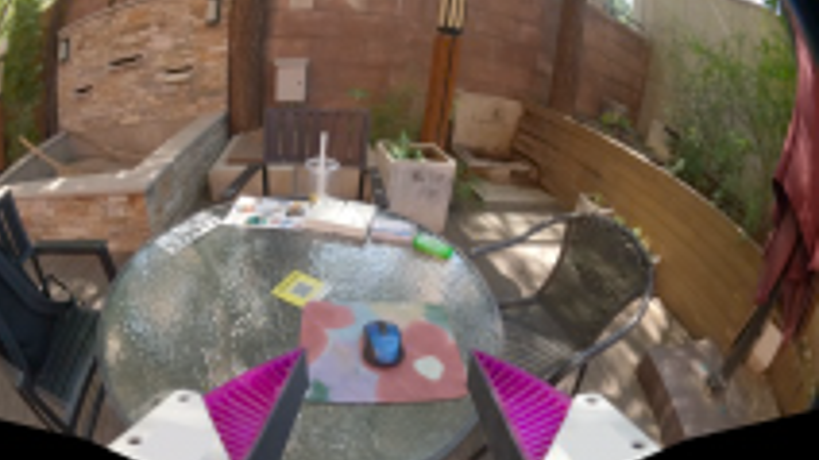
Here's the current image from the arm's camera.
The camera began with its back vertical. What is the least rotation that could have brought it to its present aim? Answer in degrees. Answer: 30
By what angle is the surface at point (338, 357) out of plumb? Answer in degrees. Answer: 89
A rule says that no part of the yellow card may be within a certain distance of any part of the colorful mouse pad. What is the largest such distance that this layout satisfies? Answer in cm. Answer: 1.8
